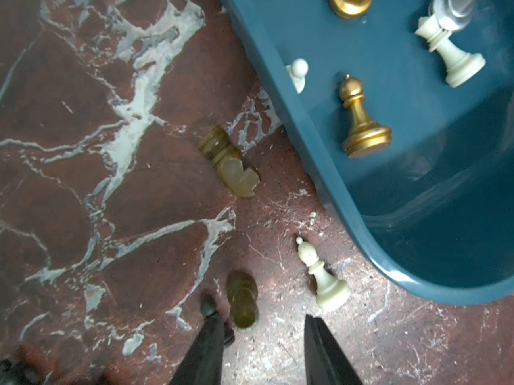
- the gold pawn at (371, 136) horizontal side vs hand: right
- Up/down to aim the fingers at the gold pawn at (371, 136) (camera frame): up
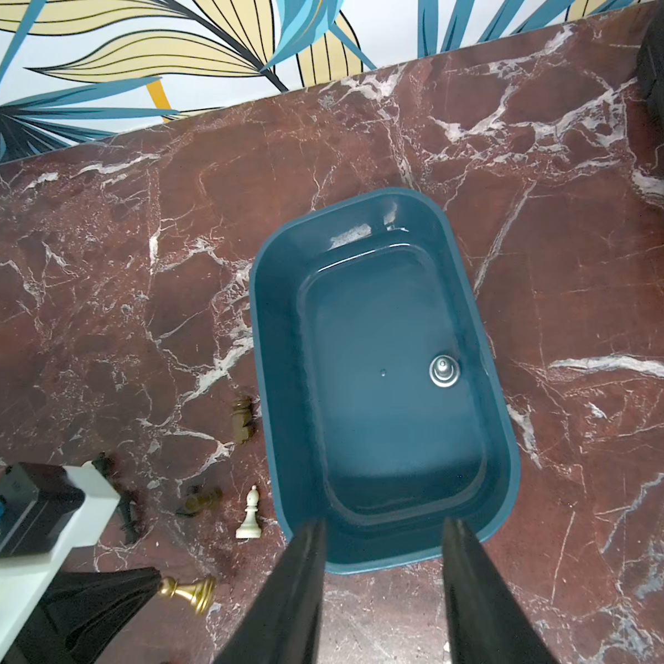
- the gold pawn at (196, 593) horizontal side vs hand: left
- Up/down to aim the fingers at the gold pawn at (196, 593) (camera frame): down
